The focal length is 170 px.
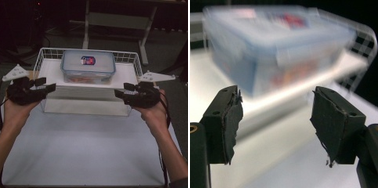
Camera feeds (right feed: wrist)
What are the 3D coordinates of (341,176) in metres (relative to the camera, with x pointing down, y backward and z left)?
(0.175, -0.377, -0.120)

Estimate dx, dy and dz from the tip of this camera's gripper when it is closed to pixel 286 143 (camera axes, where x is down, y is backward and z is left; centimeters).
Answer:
(10.6, -27.5, -1.1)

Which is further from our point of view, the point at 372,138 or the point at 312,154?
the point at 312,154

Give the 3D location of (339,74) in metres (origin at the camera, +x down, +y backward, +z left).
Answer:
(-0.036, -0.319, -0.097)

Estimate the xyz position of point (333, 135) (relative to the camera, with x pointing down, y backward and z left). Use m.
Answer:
(0.019, -0.081, -0.022)

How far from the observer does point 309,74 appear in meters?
0.28

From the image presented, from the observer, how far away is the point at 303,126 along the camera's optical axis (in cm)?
44.4

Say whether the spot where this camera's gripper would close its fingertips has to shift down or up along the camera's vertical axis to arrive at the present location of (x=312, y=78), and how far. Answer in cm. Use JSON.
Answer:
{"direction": "up", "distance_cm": 3.2}

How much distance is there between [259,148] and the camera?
1.175 ft

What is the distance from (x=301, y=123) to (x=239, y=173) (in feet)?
0.67

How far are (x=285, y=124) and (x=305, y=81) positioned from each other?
181 millimetres

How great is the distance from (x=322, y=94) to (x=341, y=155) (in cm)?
3.1

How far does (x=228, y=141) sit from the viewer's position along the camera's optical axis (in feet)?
0.26

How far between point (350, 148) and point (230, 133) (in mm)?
55

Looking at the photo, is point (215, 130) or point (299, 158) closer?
point (215, 130)

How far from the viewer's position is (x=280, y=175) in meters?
0.34

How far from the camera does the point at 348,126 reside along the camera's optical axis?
7.3 cm

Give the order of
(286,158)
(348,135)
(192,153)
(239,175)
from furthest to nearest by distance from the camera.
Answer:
(286,158) → (239,175) → (348,135) → (192,153)

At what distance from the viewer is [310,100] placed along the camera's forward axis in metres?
0.56

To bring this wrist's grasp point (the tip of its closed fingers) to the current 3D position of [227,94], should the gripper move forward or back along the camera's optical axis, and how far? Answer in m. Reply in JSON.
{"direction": "back", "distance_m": 0.022}

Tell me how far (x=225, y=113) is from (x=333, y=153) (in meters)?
0.05

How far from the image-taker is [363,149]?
0.07m

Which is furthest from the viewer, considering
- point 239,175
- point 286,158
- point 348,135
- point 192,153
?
point 286,158

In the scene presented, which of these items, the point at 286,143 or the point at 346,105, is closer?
the point at 346,105

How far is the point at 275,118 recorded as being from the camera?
43.9 cm

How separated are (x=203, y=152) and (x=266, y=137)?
0.34 m

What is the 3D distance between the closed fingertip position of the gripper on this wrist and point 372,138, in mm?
61
